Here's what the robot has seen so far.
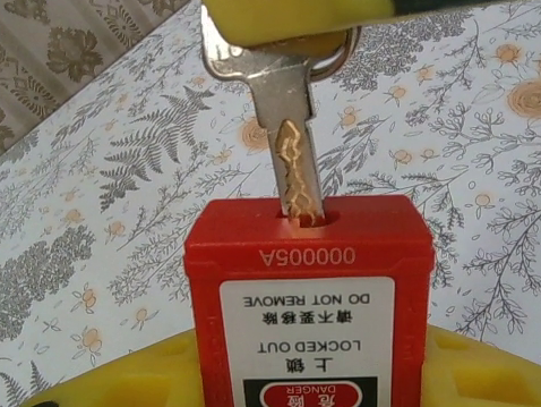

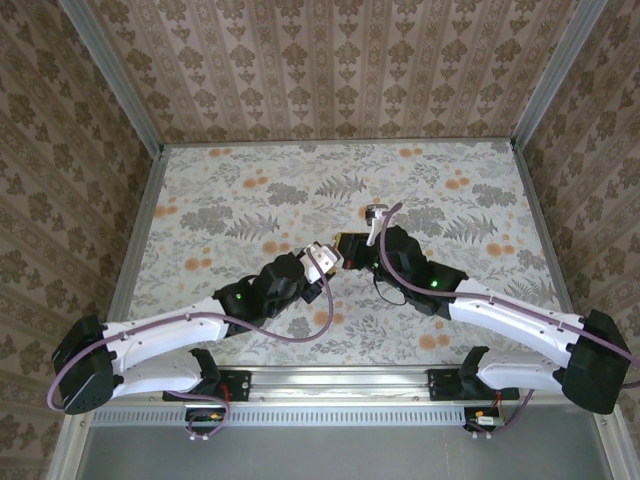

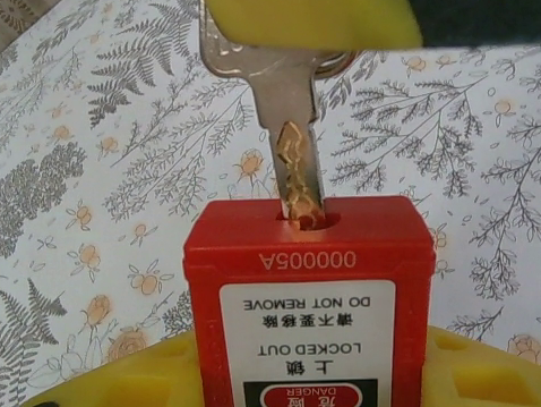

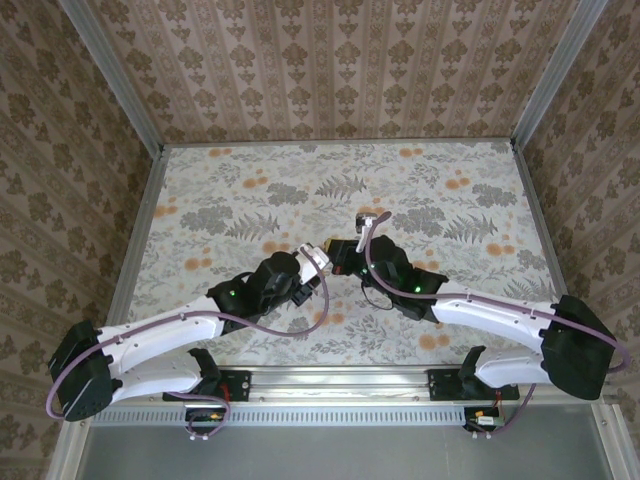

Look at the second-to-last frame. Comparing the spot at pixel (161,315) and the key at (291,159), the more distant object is the spot at pixel (161,315).
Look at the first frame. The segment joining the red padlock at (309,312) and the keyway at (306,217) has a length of 1.5 cm.
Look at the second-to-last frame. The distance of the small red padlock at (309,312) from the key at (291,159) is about 2.4 cm.
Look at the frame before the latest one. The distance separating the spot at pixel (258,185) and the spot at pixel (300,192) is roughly 23.1 cm.
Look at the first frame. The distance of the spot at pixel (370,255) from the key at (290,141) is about 2.1 cm.
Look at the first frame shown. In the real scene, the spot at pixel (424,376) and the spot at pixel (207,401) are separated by 3.6 cm, point to point.
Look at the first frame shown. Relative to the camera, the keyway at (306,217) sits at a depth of 7.1 cm.
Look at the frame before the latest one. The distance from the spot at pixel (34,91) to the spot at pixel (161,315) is 28.4 cm.
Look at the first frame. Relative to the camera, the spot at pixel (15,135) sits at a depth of 56.5 cm.
